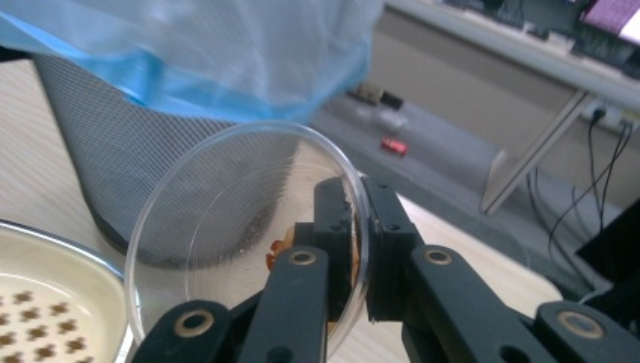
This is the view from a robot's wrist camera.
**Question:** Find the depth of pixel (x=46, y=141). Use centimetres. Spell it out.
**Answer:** thirty-eight centimetres

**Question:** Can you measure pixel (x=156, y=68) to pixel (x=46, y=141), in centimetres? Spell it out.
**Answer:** thirty-three centimetres

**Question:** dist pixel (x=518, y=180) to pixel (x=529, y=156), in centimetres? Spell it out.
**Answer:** thirteen centimetres

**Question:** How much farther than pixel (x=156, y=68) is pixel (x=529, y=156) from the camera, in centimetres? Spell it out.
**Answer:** one hundred twenty-three centimetres

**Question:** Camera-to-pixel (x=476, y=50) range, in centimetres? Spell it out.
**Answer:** one hundred thirty centimetres

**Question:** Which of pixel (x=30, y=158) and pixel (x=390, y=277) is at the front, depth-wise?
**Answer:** pixel (x=390, y=277)

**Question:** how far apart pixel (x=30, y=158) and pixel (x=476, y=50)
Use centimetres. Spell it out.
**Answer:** one hundred forty-two centimetres

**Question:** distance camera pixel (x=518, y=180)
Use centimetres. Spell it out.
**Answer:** one hundred forty-six centimetres

